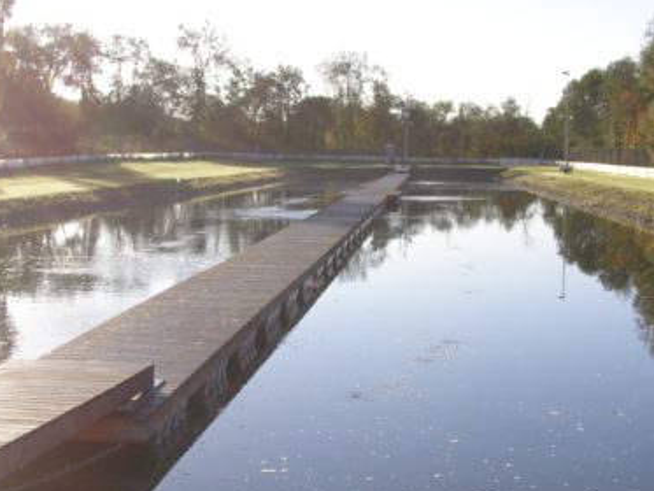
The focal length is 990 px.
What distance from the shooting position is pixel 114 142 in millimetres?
79578

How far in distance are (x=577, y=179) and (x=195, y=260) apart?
37265mm

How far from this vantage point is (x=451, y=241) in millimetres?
28674

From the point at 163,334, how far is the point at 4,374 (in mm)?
3440

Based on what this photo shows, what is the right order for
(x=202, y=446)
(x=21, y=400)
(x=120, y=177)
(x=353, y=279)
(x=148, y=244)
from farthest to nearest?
(x=120, y=177) > (x=148, y=244) > (x=353, y=279) > (x=202, y=446) > (x=21, y=400)

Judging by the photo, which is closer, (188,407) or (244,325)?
(188,407)

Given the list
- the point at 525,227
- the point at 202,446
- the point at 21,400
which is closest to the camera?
the point at 21,400

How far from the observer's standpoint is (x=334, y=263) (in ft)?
74.9

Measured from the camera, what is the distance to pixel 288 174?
238 feet

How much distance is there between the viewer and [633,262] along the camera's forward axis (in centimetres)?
2374

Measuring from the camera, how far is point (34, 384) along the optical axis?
8.49m

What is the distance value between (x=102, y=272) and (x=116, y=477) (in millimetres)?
12334

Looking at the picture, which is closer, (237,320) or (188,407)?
(188,407)

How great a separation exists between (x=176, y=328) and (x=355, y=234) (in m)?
15.5

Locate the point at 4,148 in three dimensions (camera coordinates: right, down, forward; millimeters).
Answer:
(-18520, -5584, 56640)

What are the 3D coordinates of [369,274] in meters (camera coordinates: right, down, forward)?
(0.92, 0.63, 21.82)

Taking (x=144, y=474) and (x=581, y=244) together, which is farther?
(x=581, y=244)

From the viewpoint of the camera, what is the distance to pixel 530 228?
3327 cm

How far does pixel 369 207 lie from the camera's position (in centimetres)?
3511

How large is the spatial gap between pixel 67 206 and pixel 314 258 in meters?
19.1

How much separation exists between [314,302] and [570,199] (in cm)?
3237

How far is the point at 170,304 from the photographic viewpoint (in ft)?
48.0

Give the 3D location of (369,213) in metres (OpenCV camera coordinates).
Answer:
(1.41, -1.09, 33.36)
